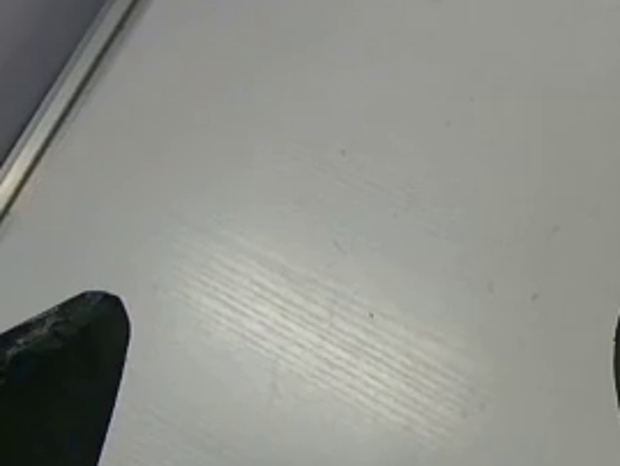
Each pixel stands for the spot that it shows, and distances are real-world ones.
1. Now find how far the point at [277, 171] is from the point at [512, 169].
0.140 meters
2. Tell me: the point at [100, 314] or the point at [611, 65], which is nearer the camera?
the point at [100, 314]
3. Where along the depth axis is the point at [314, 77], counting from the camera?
0.555 meters
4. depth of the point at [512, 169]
0.530 meters
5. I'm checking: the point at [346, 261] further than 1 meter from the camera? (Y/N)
N
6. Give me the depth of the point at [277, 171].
0.541 meters
